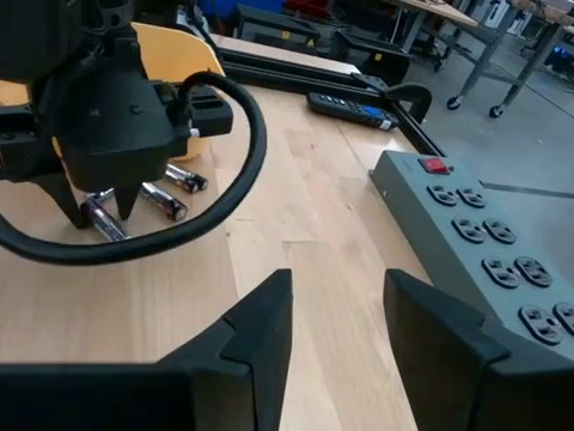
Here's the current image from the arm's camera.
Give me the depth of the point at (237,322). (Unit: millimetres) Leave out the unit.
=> 73
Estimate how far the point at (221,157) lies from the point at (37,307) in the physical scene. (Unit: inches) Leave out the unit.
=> 9
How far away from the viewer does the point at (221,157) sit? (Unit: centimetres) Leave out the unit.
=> 40
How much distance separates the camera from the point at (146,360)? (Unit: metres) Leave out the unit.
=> 0.23
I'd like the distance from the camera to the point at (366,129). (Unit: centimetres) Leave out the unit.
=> 55
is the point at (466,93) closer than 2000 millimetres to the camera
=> No
